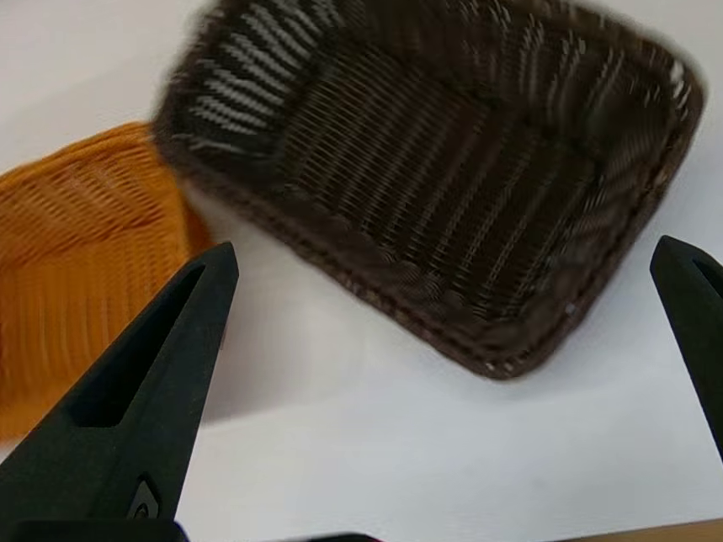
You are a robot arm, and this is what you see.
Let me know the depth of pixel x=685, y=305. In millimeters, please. It's about 105 millimeters away.
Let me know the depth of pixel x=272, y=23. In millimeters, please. It's about 414 millimeters away.
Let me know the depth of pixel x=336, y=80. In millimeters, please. It's about 446 millimeters away.
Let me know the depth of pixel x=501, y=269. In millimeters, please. It's about 380 millimeters away.
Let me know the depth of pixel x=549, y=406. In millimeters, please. It's about 364 millimeters away.
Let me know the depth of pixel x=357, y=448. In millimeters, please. It's about 408 millimeters away.
